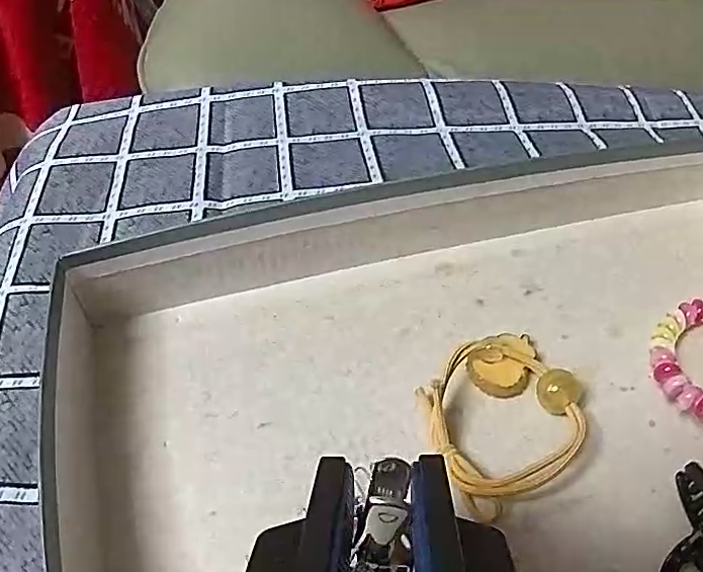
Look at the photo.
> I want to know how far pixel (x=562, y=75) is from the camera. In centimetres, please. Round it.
Around 54 centimetres.
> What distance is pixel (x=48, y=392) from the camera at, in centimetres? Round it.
16 centimetres.
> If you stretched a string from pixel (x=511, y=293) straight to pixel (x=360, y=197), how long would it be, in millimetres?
About 63 millimetres.
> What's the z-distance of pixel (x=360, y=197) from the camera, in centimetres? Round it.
It's about 21 centimetres away.
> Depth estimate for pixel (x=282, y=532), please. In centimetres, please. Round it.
Roughly 10 centimetres.
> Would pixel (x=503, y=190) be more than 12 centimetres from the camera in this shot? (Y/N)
Y.
